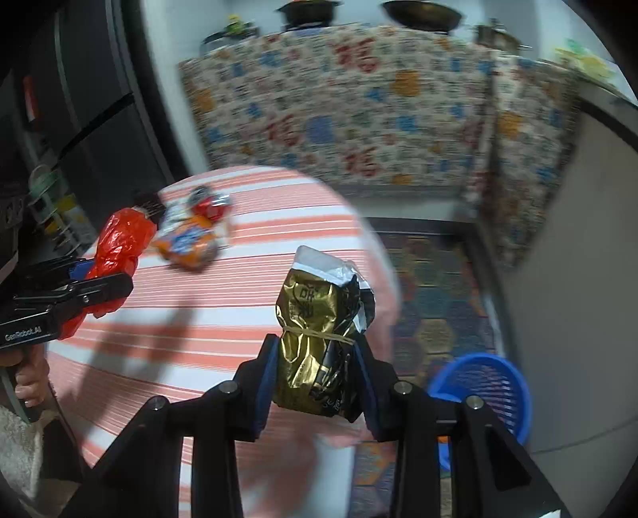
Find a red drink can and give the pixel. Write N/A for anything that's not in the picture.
N/A
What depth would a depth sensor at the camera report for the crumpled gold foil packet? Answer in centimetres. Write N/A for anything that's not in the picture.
11.0
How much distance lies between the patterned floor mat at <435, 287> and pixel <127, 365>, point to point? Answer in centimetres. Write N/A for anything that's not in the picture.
95.0
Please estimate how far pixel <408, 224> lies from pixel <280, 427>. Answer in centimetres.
98.5
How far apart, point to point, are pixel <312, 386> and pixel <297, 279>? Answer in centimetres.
5.5
